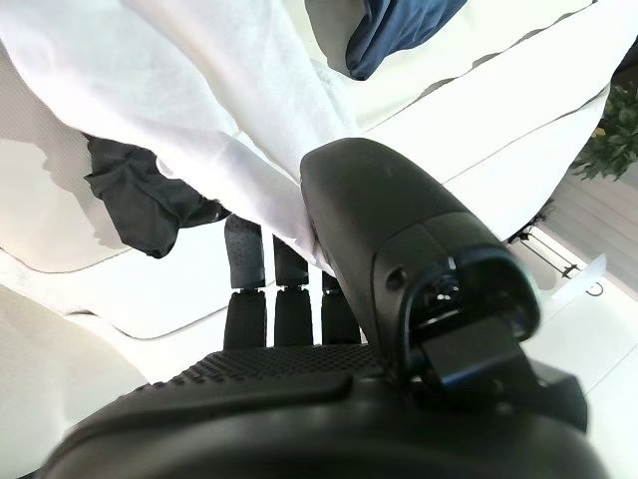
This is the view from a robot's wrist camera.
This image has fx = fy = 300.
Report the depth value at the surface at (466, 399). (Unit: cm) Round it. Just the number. 5
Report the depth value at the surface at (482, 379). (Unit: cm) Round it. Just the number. 5
